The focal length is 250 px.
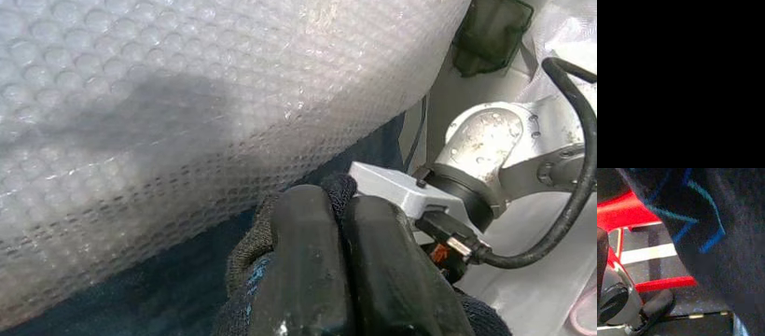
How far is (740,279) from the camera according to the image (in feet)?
0.288

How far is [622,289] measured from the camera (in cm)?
44.8

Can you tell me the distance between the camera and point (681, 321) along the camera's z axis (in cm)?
79.9

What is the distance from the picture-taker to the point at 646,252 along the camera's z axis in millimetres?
980

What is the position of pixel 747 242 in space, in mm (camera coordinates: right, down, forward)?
(18, -3, 69)

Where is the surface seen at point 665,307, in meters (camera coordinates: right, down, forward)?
(-0.054, 0.184, 0.843)

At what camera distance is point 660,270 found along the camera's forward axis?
3.055 ft

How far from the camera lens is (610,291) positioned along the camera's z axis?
1.416 ft

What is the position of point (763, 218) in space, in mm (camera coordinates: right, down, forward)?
(19, -8, 58)

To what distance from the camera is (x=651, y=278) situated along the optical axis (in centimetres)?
92.1

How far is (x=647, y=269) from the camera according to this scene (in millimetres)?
941

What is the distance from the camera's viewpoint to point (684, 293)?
0.852 m
